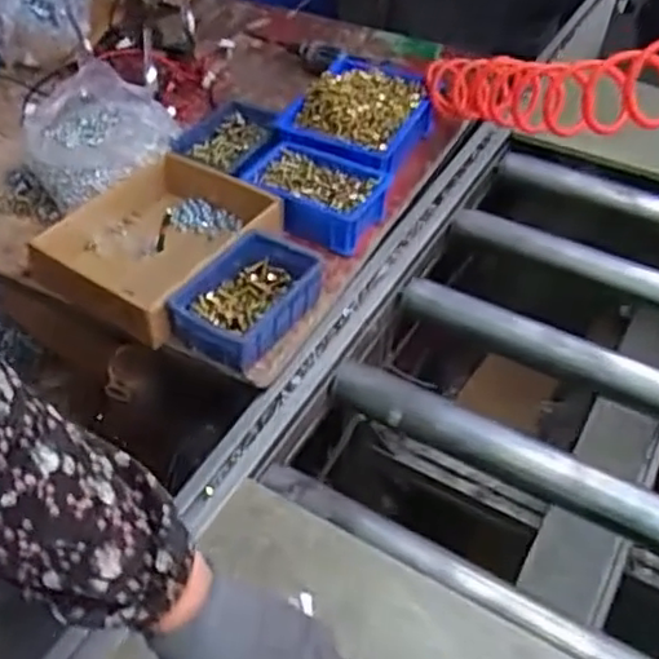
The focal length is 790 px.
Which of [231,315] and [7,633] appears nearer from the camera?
[231,315]

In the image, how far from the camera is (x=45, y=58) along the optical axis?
1.132 meters

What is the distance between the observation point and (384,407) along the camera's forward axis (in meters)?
0.781

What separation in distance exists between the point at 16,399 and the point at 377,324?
0.544m

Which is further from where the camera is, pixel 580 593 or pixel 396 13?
pixel 396 13

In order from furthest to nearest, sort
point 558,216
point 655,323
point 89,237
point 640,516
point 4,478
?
1. point 655,323
2. point 558,216
3. point 89,237
4. point 640,516
5. point 4,478

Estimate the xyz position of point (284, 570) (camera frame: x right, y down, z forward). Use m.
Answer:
(-0.038, 0.189, 0.630)

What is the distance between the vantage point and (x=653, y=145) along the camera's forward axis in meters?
1.139

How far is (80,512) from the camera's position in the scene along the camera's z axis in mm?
403

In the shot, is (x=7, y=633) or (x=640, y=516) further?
(x=7, y=633)

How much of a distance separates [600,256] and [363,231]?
279 millimetres

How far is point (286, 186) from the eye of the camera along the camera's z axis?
35.44 inches

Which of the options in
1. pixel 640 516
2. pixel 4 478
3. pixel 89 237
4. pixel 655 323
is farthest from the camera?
pixel 655 323

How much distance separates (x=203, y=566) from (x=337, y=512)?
9.20 inches

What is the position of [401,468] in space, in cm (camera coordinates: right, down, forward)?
(9.0, 18.2, 106.8)

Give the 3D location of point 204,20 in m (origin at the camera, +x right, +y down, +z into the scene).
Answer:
(-0.216, -0.531, 1.319)

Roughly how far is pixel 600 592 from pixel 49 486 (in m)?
0.697

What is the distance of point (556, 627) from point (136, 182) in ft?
2.044

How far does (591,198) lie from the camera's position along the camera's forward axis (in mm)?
1059

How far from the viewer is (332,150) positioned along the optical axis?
91.5 cm

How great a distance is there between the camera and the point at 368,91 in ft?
3.175

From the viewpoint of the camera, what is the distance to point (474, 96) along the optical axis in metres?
0.943

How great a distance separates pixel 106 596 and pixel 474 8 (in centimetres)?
136.1
